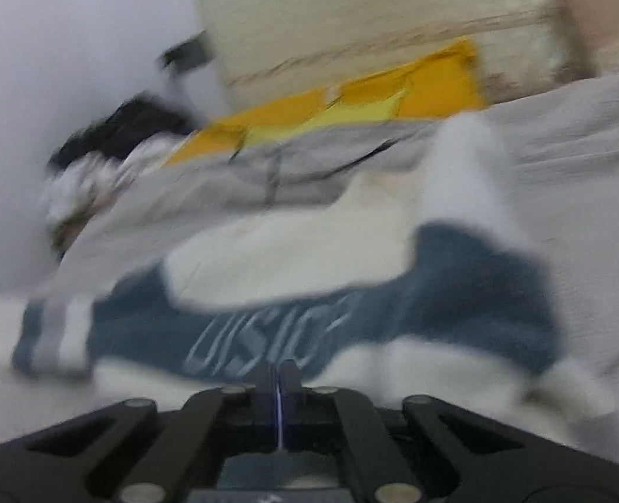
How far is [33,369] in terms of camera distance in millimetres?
362

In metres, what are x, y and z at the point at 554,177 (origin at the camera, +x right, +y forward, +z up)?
(0.263, 0.410, 0.080)

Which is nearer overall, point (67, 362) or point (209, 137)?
point (67, 362)

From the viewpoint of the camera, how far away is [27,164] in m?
0.963

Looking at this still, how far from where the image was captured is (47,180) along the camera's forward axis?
3.333ft

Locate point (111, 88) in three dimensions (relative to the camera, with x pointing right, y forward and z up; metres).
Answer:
(-0.629, 1.238, 0.536)

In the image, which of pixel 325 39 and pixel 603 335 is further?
pixel 325 39

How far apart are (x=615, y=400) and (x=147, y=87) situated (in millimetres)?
1374

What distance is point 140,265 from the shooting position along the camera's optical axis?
0.523 m

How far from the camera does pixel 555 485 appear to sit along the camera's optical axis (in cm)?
5.3

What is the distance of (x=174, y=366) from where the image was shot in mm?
300

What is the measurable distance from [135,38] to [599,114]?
4.041 ft

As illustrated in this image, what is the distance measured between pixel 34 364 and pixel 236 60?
0.868 meters

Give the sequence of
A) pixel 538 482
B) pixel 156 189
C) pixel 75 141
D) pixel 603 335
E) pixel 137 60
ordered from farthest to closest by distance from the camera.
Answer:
pixel 137 60
pixel 75 141
pixel 156 189
pixel 603 335
pixel 538 482

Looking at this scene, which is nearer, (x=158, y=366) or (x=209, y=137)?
(x=158, y=366)

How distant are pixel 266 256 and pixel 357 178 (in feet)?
0.494

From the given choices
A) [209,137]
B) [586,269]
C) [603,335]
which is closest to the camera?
[603,335]

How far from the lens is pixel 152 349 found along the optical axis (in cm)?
32.1

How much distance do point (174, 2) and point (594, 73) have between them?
1063 millimetres

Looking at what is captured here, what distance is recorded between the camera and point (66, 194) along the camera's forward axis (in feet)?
3.026

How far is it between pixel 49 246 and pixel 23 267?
0.332 feet

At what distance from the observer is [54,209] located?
95.4cm

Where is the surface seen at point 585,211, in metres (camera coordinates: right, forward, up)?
(0.255, 0.342, 0.038)
